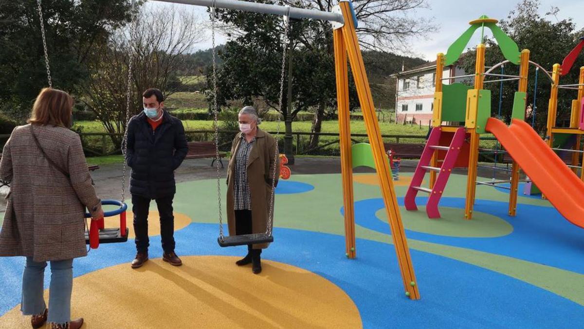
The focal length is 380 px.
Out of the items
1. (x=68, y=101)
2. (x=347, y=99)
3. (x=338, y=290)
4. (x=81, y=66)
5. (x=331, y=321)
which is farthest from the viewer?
(x=81, y=66)

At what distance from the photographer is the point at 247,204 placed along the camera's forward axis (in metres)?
4.02

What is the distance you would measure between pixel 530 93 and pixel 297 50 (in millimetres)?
11155

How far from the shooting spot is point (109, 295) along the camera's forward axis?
135 inches

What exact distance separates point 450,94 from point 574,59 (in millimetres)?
4467

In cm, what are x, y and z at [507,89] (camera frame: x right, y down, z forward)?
(1023, -354, 1819)

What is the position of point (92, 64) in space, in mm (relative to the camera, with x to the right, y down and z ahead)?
(-8319, -4175, 15938)

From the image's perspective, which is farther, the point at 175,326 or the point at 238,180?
the point at 238,180

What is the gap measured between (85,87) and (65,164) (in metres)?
15.3

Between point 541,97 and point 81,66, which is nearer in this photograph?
point 81,66

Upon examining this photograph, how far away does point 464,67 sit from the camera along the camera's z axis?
20312 mm

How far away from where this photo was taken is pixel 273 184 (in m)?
3.97

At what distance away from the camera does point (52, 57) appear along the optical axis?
13.3 meters

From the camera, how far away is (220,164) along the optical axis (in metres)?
12.6

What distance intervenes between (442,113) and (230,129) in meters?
12.7

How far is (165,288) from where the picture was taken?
3594 mm

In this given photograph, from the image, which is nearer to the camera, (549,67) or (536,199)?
(536,199)

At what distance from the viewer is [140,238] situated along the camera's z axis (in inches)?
162

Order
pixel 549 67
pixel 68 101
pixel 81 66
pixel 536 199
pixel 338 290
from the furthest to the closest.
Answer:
pixel 549 67 > pixel 81 66 > pixel 536 199 > pixel 338 290 > pixel 68 101

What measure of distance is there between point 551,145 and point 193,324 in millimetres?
8991

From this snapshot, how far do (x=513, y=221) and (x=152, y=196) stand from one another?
605 cm

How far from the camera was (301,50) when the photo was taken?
57.9 feet

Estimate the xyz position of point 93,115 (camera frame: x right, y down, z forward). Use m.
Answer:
(-9.80, -2.42, 18.88)
